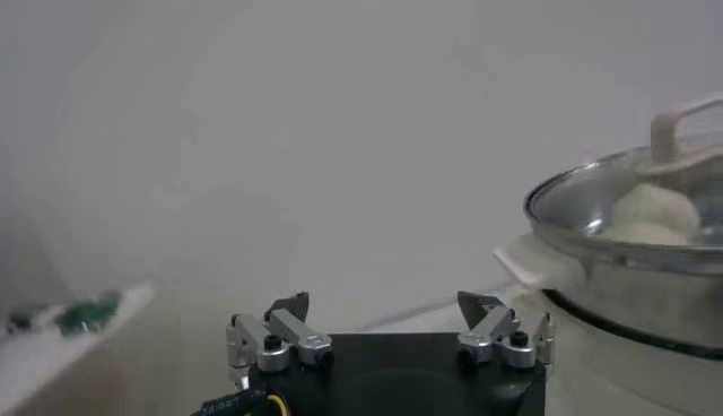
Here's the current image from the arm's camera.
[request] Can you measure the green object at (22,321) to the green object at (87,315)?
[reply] Best guess: 15.3 centimetres.
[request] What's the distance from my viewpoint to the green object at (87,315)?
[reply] 45.5 centimetres.
